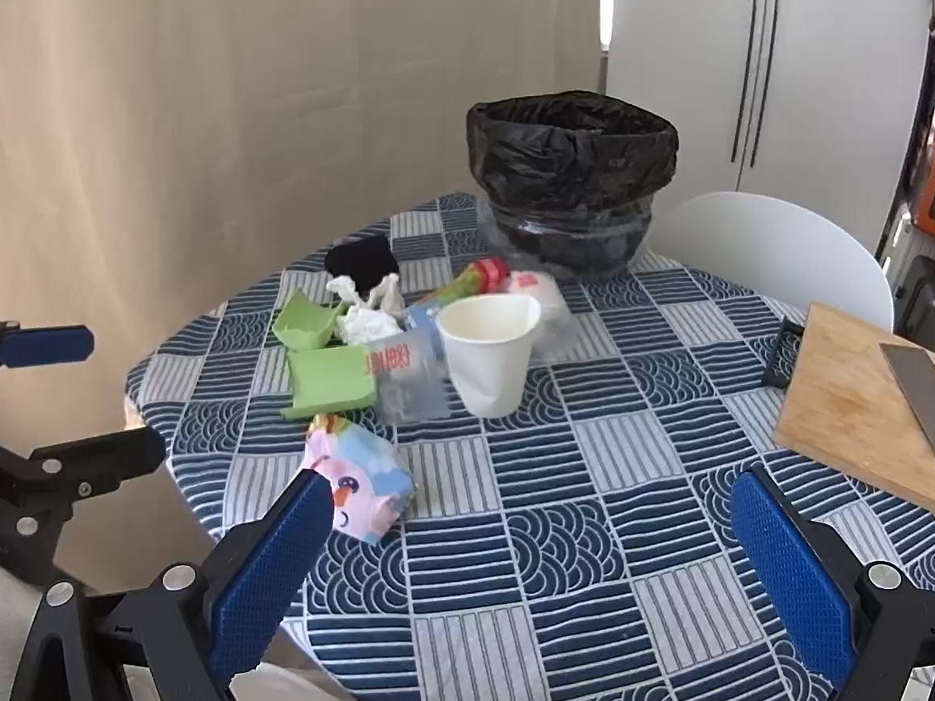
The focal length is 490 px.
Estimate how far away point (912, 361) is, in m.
0.44
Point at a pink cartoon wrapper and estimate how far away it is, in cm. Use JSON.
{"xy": [373, 487], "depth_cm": 32.3}
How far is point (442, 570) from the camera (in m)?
0.30
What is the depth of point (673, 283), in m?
0.59
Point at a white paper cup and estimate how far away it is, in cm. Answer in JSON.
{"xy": [479, 354], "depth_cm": 36.5}
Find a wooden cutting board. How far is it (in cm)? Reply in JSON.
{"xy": [844, 415], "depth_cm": 39.0}
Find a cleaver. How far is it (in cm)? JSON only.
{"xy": [924, 404], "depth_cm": 38.5}
